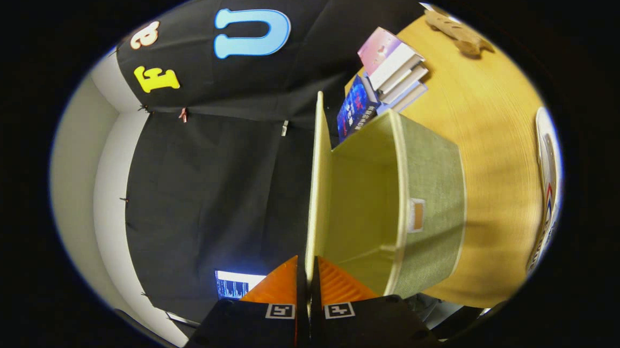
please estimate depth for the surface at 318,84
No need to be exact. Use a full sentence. Relative to the camera, the surface at 318,84 sits at a depth of 0.76m.
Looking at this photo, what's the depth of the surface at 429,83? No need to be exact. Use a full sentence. From the viewpoint of this photo, the surface at 429,83 is 0.29m away.
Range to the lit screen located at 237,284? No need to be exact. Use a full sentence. The picture puts the lit screen located at 237,284 at a depth of 0.65m.
